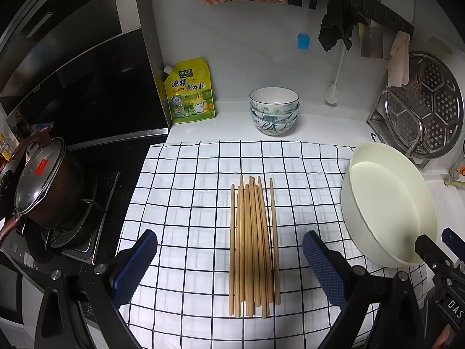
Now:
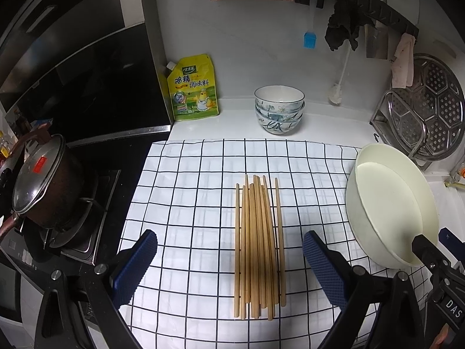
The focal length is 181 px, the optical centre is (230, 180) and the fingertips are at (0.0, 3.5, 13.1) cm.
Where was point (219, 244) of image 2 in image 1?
[214, 243]
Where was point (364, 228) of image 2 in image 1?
[359, 227]
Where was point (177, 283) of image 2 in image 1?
[174, 282]
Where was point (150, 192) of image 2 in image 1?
[147, 193]
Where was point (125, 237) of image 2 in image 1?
[124, 236]
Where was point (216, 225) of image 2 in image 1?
[211, 225]
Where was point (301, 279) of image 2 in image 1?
[295, 278]
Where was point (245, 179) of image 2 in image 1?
[240, 180]
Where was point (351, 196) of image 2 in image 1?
[345, 196]
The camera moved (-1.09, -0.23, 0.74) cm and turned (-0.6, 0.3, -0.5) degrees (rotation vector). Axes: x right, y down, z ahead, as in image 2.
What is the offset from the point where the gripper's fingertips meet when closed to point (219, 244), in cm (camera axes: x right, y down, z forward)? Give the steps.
In image 1: (214, 243)
Lens distortion: small
Corrected for the turn = (214, 243) rotated by (0.6, -0.3, 0.5) degrees = (213, 241)
Disparity in x = 213 − 219 = -6 px, too small to triangulate
Depth by eye ≈ 28.4 cm
Right of the camera ≈ -1.7 cm
Down from the camera ≈ 10.4 cm
From the fingertips = (right, down, depth) − fingertips = (-1.7, 10.4, 28.4) − (0.0, 3.5, 13.1) = (-1.7, 6.9, 15.3) cm
Between the fingers? no
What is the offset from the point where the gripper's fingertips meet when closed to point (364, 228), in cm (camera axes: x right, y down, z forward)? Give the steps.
In image 1: (359, 227)
Lens distortion: too large to triangulate
Depth by eye ≈ 23.1 cm
Right of the camera ≈ 22.0 cm
Down from the camera ≈ 7.8 cm
From the fingertips = (right, down, depth) − fingertips = (22.0, 7.8, 23.1) − (0.0, 3.5, 13.1) = (22.0, 4.3, 10.0) cm
Between the fingers? no
